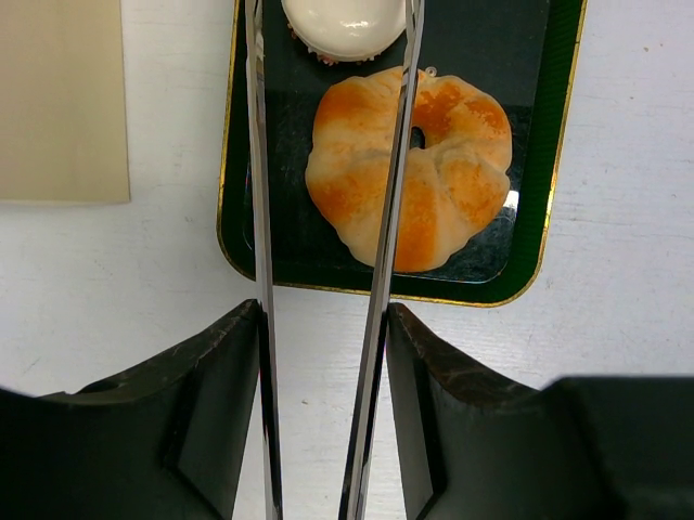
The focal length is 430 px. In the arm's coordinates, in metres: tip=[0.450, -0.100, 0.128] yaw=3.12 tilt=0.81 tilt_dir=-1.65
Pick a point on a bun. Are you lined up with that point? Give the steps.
Bun: pixel (457, 179)
Spot straight below the gripper: (321, 282)
Error right in the picture ~ 0.066 m
Error up in the picture ~ 0.053 m
Picture right, in the arm's axes = (cos(yaw), sin(yaw)) = (cos(3.12), sin(3.12)) = (-1.000, 0.022)
Picture up, in the arm's axes = (-sin(yaw), cos(yaw)) = (-0.022, -1.000)
Move = error right * picture right + error up * picture up = 0.066 * (-1.000, 0.022) + 0.053 * (-0.022, -1.000) = (-0.067, -0.052) m
Goal = tip + move = (0.450, -0.100) + (-0.067, -0.052) = (0.383, -0.152) m
Distance to move = sqrt((-0.067)**2 + (-0.052)**2) = 0.085 m
Lined up (within 0.02 m)? 0.085 >= 0.02, so no
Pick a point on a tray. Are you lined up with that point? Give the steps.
Tray: pixel (514, 51)
Spot straight below the gripper: (321, 282)
Error right in the picture ~ 0.111 m
Error up in the picture ~ 0.131 m
Picture right, in the arm's axes = (cos(yaw), sin(yaw)) = (cos(3.12), sin(3.12)) = (-1.000, 0.022)
Picture up, in the arm's axes = (-sin(yaw), cos(yaw)) = (-0.022, -1.000)
Move = error right * picture right + error up * picture up = 0.111 * (-1.000, 0.022) + 0.131 * (-0.022, -1.000) = (-0.114, -0.129) m
Goal = tip + move = (0.450, -0.100) + (-0.114, -0.129) = (0.336, -0.229) m
Distance to move = sqrt((-0.114)**2 + (-0.129)**2) = 0.172 m
Lined up (within 0.02 m)? 0.172 >= 0.02, so no
